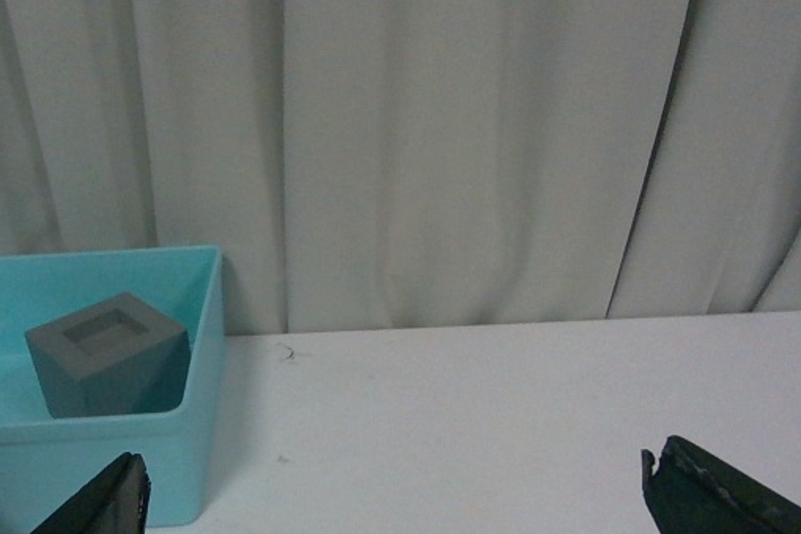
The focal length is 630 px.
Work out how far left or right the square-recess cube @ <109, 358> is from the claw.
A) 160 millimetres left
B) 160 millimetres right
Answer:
A
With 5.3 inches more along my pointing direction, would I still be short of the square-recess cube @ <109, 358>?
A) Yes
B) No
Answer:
A
